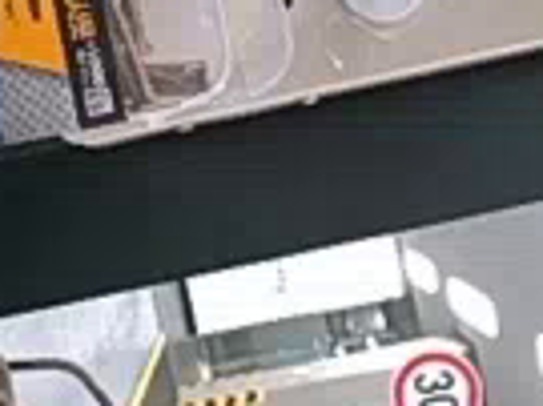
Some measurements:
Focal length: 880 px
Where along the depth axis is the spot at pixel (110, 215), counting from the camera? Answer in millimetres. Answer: 364mm or so.
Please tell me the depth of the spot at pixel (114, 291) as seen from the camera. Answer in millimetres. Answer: 370mm.
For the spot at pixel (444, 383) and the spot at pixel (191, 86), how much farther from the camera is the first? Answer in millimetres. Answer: Just about 4863mm.
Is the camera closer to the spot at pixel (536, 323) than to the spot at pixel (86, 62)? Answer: No
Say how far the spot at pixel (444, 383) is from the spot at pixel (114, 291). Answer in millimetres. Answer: I'd say 4954mm.
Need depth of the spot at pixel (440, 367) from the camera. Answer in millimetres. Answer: Looks like 5101mm.
